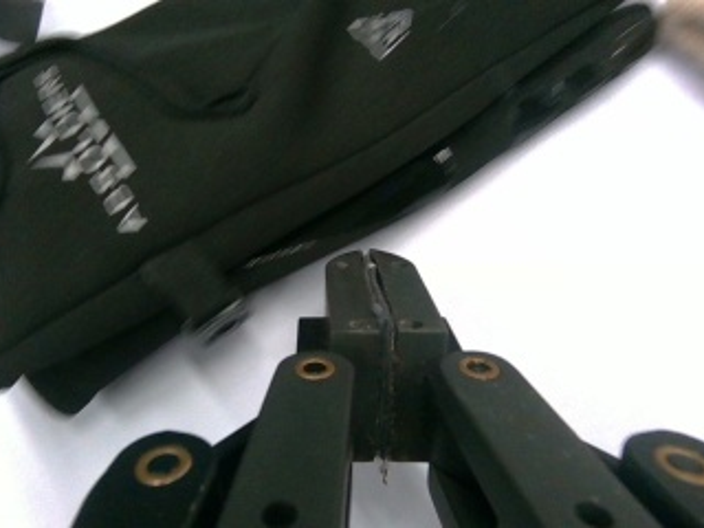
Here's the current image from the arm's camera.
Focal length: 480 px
the surface at (150, 135) range from camera	11.6 cm
the surface at (12, 89) range from camera	12.1 cm
the surface at (427, 84) range from camera	12.4 cm
the surface at (265, 291) range from camera	13.2 cm
the surface at (702, 69) range from camera	14.4 cm
the surface at (324, 104) range from camera	12.1 cm
the surface at (465, 260) observed depth	12.8 cm
straight-line distance the surface at (465, 260) to the surface at (427, 84)	4.7 cm
